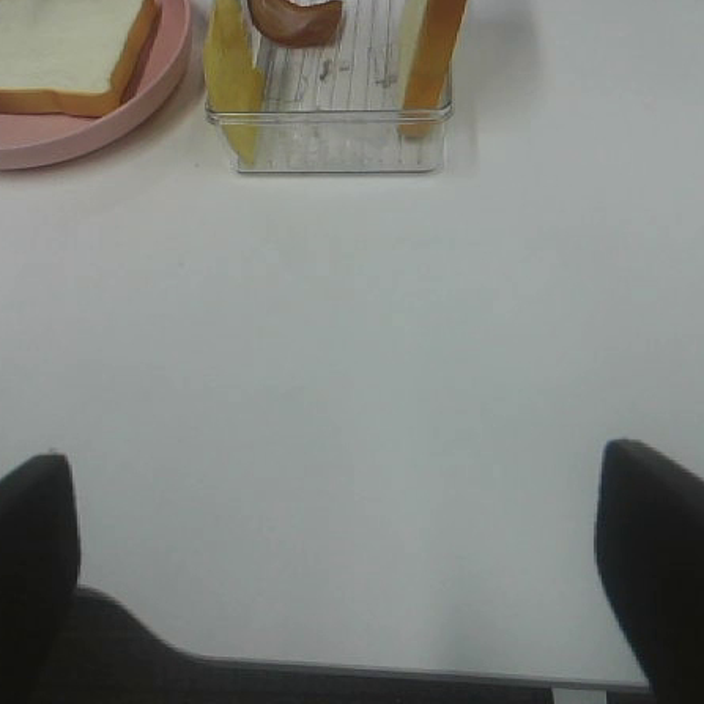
gripper-frame vertical shift to the bread at (37, 51) = 0.039m up
the bread at (37, 51) left-right relation to gripper = Left
the bread at (37, 51) depth (from camera) = 0.489m
